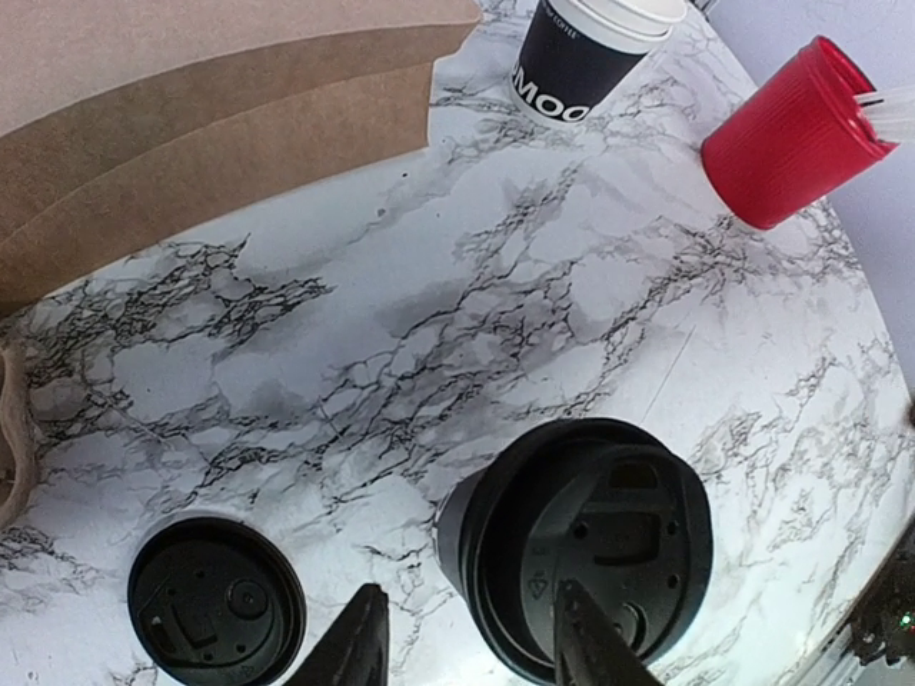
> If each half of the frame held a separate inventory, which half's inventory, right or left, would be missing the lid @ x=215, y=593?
right
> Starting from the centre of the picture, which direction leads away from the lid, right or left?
right
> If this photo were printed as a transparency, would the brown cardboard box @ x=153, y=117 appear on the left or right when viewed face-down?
right
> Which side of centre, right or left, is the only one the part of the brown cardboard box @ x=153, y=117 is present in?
left
